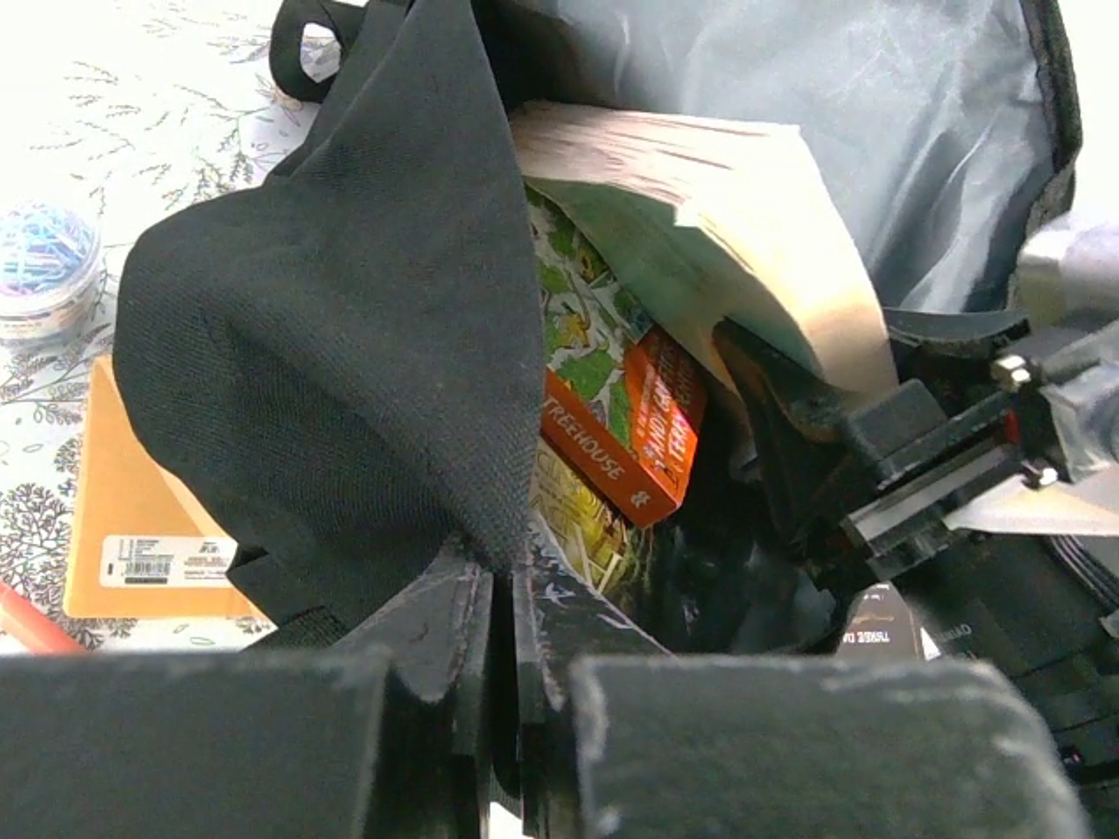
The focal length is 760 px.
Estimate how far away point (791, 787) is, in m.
0.030
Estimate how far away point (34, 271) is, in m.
0.269
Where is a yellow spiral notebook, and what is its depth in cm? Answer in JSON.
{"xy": [150, 544], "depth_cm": 29.0}
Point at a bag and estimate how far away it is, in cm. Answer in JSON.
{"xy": [331, 290], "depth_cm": 15.3}
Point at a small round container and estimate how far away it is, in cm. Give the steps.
Location: (20, 255)
Endpoints: (10, 207), (38, 346)
Size in the image = sqrt((38 - 10)^2 + (346 - 207)^2) = 142 px
Real size: about 5.4 cm
Distance = focal length * real size / size in the image = 760 * 5.4 / 142 = 28.9 cm
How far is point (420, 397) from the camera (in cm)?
12.7
